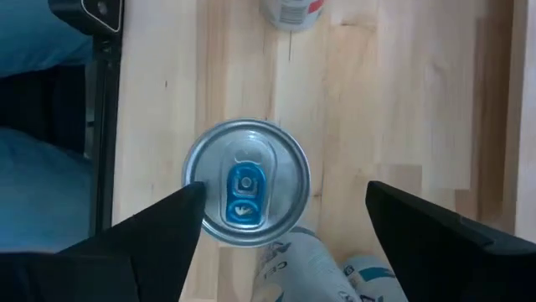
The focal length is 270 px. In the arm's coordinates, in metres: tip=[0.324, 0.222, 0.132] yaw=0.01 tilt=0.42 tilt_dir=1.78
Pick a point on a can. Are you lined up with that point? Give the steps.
Can: at (246, 158)
Where the gripper would land: (292, 194)
Error right in the picture: about -0.018 m
Error up in the picture: about 0.015 m
Picture right, in the arm's axes = (cos(yaw), sin(yaw)) = (cos(0.01), sin(0.01)) = (1.000, 0.010)
Picture up, in the arm's axes = (-sin(yaw), cos(yaw)) = (-0.010, 1.000)
Move = error right * picture right + error up * picture up = -0.018 * (1.000, 0.010) + 0.015 * (-0.010, 1.000) = (-0.018, 0.015) m
Target = tip + move = (0.324, 0.222) + (-0.018, 0.015) = (0.306, 0.237) m
Distance to move = sqrt((-0.018)^2 + 0.015^2) = 0.023 m
Lined up (within 0.02 m)? 0.023 >= 0.02, so no
